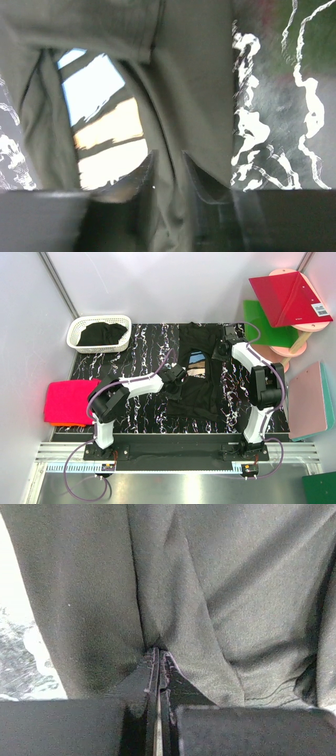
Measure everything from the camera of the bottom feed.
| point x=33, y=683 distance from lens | 144 millimetres. |
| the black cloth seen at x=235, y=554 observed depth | 130 millimetres. |
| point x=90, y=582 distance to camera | 117 millimetres. |
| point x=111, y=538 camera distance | 112 millimetres. |
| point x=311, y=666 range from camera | 180 millimetres. |
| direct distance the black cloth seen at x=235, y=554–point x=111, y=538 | 57 millimetres. |
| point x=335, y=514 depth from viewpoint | 133 millimetres. |
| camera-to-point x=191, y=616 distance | 138 millimetres. |
